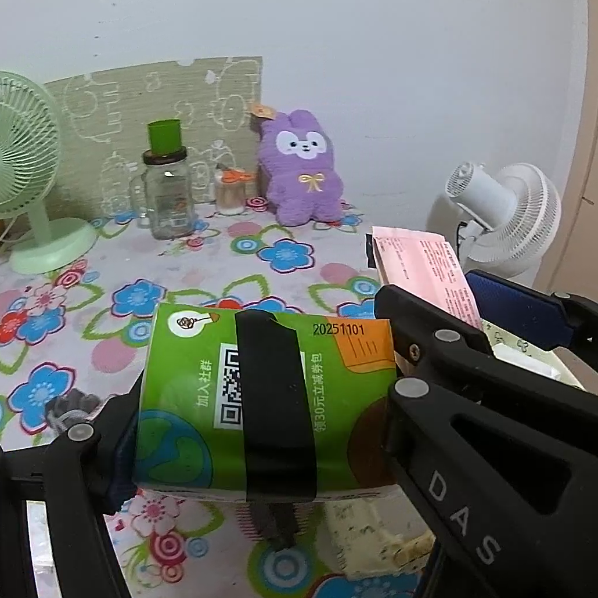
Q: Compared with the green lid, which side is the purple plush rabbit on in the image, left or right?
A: Right
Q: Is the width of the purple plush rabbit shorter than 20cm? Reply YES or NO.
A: YES
